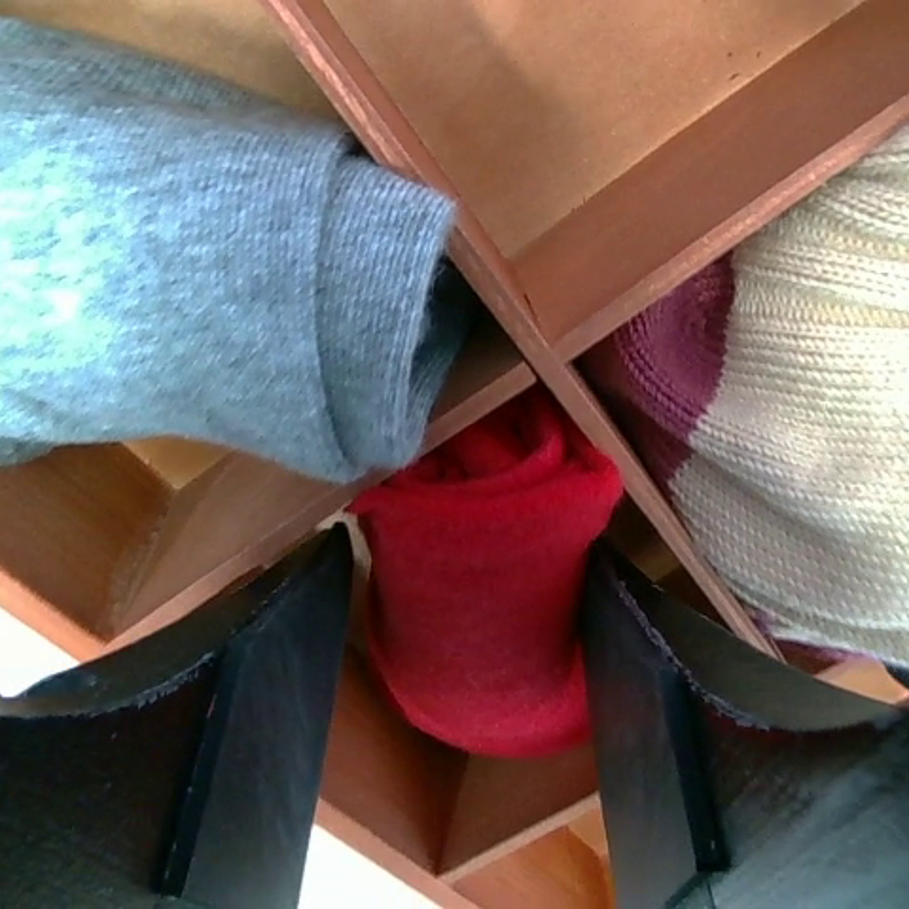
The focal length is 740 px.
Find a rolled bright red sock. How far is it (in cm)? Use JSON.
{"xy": [485, 588], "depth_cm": 12.4}
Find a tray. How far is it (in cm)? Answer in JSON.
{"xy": [646, 247], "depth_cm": 11.5}
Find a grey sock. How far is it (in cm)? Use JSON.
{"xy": [135, 247], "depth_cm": 9.4}
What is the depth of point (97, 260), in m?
0.10
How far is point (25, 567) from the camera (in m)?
0.12
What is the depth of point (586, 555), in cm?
12.8
